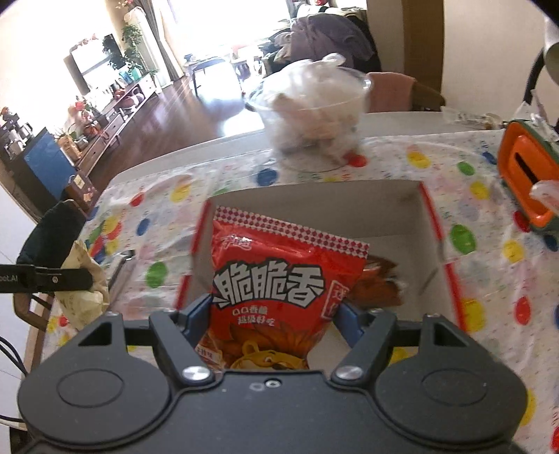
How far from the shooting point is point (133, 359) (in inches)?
2.18

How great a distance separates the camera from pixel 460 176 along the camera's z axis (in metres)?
0.39

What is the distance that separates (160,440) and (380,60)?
2.26 m

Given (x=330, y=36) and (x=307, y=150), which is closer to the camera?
(x=307, y=150)

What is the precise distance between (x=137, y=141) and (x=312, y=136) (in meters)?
3.04

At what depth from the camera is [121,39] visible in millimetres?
2687

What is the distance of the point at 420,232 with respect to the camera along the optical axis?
28.7 centimetres

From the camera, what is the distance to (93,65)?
232.7 centimetres

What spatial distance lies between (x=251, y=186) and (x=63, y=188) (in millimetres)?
2287

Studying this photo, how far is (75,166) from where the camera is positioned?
193.2 cm

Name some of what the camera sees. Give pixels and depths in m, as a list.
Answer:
- red chip bag [276, 283]: 0.126 m
- open box [314, 206]: 0.330 m
- dark jacket [52, 231]: 0.623 m

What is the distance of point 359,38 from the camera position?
131.1cm

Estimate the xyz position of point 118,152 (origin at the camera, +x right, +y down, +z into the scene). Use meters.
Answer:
(-1.915, -1.054, 2.655)

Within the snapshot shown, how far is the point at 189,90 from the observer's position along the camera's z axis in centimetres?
338.4

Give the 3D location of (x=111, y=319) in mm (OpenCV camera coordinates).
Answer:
(-57, 29, 76)

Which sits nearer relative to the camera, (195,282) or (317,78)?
(195,282)

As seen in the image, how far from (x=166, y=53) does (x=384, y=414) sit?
5.10 meters

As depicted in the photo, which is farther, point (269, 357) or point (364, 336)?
point (269, 357)
